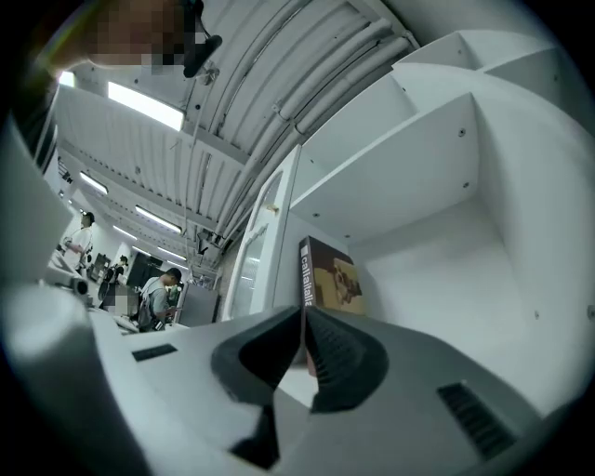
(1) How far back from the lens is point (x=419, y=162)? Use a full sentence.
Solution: Looking through the camera, point (x=419, y=162) is about 16.6 centimetres away.
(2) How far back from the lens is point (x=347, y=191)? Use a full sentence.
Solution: Looking through the camera, point (x=347, y=191) is about 24.5 centimetres away.
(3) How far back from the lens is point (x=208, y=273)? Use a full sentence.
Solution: Looking through the camera, point (x=208, y=273) is about 246.4 centimetres away.
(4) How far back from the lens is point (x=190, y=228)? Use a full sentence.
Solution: Looking through the camera, point (x=190, y=228) is about 299.9 centimetres away.
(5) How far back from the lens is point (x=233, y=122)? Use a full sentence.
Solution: Looking through the camera, point (x=233, y=122) is about 114.1 centimetres away.
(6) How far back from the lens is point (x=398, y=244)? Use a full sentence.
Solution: Looking through the camera, point (x=398, y=244) is about 30.2 centimetres away.
